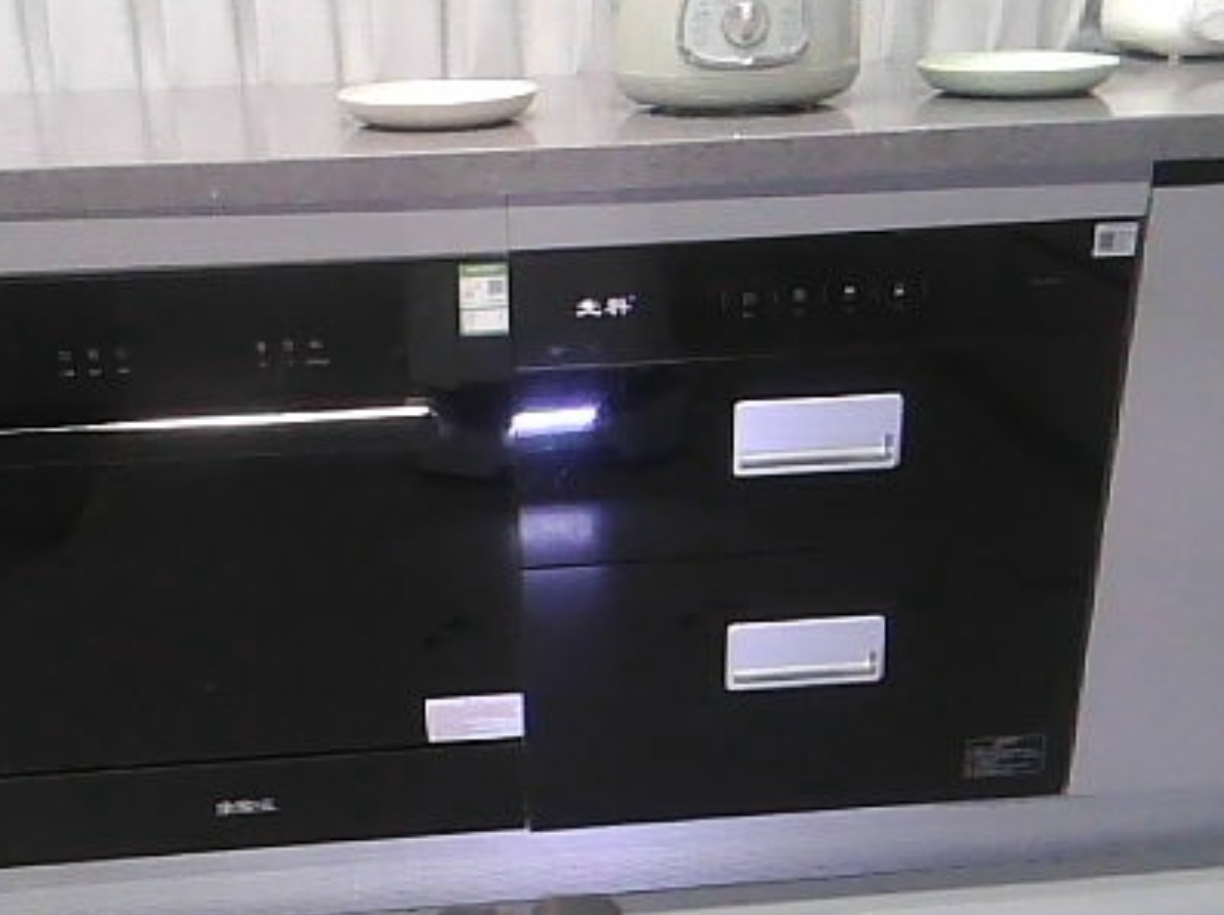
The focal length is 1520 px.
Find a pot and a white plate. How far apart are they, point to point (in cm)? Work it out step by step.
Pot: at (713, 38), depth ≈ 139.4 cm
White plate: at (390, 103), depth ≈ 142.5 cm
Difference across the image ≈ 30.2 cm
Depth difference = 142.5 − 139.4 = 3.1 cm
Straight-line distance = √(difference across the image² + depth difference²) = √(30.2² + 3.1²) = 30.4 cm
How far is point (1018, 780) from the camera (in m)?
1.65
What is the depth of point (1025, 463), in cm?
149.0
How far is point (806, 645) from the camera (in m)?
1.56
